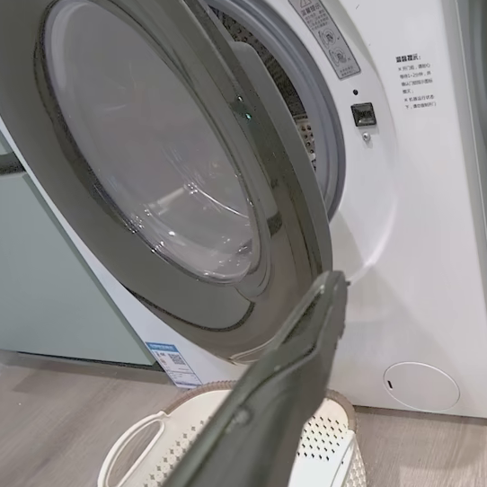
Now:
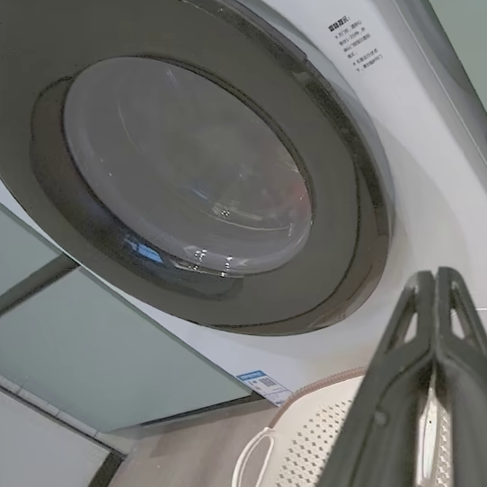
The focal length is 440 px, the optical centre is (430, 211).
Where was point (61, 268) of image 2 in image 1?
[4, 165]
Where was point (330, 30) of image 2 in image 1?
[396, 60]
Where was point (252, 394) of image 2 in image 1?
[154, 365]
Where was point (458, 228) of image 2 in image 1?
[437, 284]
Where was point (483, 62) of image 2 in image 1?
out of view
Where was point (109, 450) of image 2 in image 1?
out of view
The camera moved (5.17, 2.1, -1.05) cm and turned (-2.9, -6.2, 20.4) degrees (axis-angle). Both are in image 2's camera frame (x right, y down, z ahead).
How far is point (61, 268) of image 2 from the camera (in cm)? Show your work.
In image 1: (4, 165)
Lens distortion: too large to triangulate
Estimated depth ≈ 64.1 cm
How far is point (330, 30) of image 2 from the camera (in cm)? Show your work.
In image 1: (396, 60)
Lens distortion: small
With the camera's turn undone = (396, 60) rotated by (2.9, 6.2, -20.4) degrees = (388, 50)
Shift in x = 388 - 330 = 58 px
Pixels from centre = 388 - 430 = -42 px
Depth = (focal length · move right - pixels from centre · move ahead) / shift = (440 · 5.17 - (-42) · (-1.05)) / 58 = (2274.8 - 44.1) / 58 = 2230.7 / 58 = 38.5 cm
